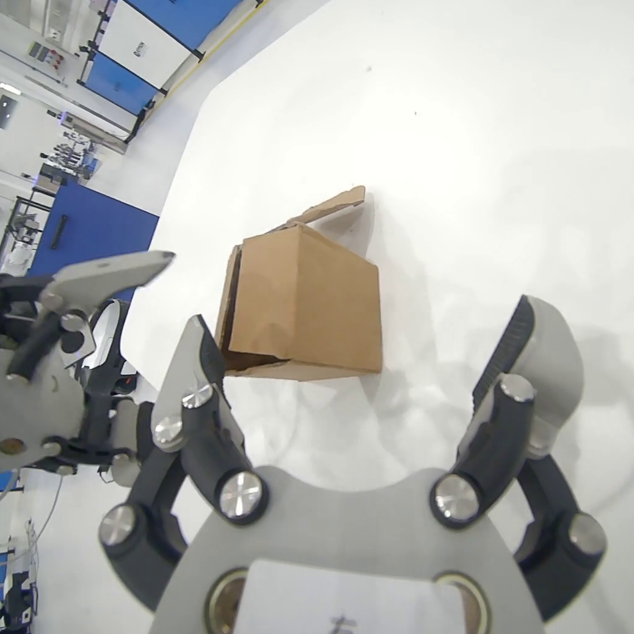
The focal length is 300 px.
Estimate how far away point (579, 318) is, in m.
0.143
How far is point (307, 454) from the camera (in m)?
0.219
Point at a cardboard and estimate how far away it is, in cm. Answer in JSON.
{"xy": [300, 306], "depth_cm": 15.1}
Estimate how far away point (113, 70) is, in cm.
377.5
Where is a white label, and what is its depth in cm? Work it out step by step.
Location: (283, 597)
Edge pixels: (242, 597), (460, 597)
Apparent size = 460 - 242 = 218 px
Physical size ~ 3.4 cm
Distance = focal length * physical size / apparent size = 300 * 3.4 / 218 = 4.7 cm
